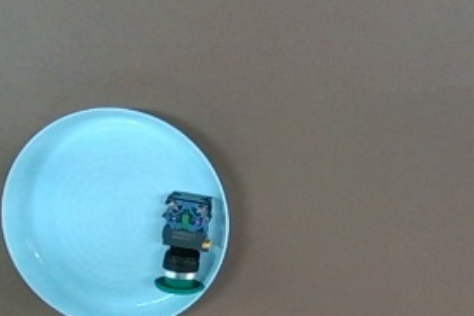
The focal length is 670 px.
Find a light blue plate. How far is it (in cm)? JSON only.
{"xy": [92, 180], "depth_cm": 55.1}
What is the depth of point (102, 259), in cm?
56.2
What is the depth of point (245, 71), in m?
0.536
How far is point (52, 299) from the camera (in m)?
0.554
